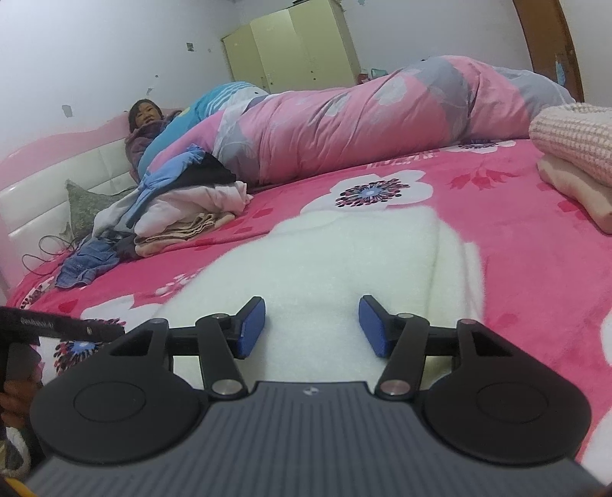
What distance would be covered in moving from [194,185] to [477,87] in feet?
2.54

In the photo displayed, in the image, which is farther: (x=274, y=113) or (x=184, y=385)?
(x=274, y=113)

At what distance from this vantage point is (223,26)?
2080mm

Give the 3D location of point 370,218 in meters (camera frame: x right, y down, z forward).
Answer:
(0.042, -0.015, 0.203)

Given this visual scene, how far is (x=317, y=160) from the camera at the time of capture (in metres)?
0.71

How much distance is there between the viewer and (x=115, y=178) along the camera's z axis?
1197mm

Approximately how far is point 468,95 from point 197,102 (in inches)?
36.65

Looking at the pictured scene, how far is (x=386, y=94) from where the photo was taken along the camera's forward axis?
645 mm

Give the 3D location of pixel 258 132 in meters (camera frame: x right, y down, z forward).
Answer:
(-0.137, -0.277, 0.705)

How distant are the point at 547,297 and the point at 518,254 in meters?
0.07

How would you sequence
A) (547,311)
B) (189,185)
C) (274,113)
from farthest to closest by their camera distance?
(274,113) → (189,185) → (547,311)

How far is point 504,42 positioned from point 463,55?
434 mm

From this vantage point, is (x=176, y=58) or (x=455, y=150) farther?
(x=176, y=58)

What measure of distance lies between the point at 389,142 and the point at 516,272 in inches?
21.13

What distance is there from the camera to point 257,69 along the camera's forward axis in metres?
2.04

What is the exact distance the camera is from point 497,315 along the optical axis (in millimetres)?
169

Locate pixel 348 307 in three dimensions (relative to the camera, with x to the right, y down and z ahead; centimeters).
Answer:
(1.7, 3.2, 13.0)

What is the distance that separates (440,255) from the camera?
6.41 inches

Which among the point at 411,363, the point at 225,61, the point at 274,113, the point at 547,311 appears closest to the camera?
the point at 411,363

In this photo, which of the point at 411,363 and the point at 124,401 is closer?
the point at 124,401

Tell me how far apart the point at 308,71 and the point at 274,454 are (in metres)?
2.35

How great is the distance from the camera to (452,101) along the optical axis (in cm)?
61.9

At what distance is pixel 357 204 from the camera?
19.33 inches
